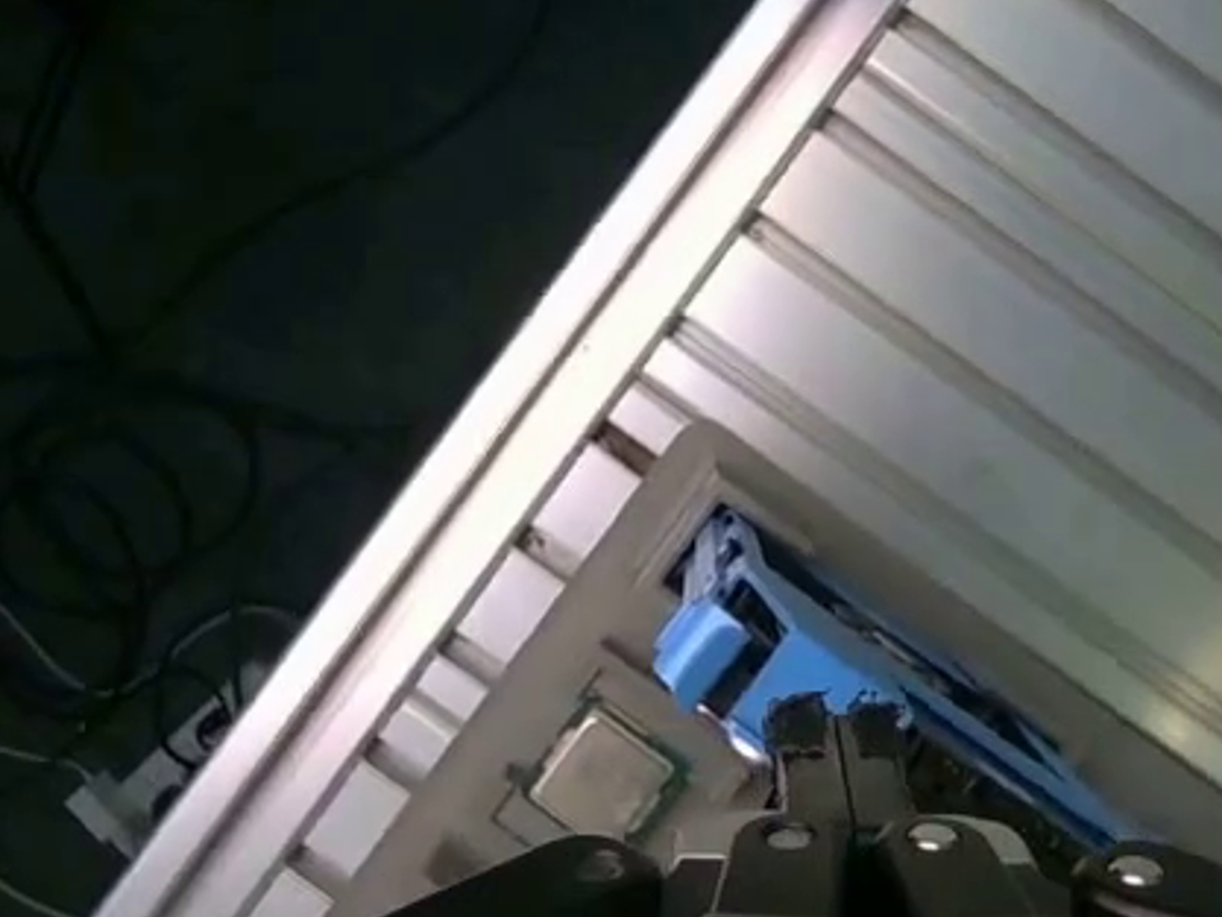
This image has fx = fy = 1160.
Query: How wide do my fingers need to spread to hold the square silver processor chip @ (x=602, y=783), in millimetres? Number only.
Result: 35
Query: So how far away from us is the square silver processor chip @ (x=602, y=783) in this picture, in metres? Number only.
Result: 0.333
